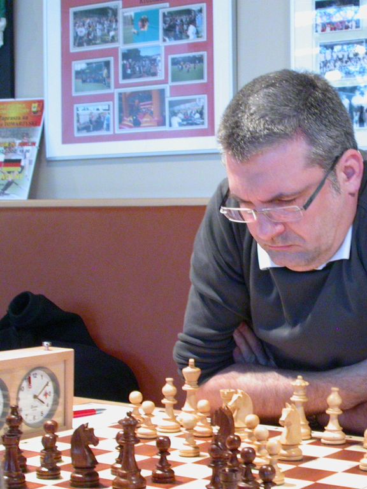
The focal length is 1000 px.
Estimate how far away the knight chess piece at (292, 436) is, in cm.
122.7
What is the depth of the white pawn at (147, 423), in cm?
130.6
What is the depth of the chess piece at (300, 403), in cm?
135.5
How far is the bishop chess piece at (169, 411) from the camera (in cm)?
135.3
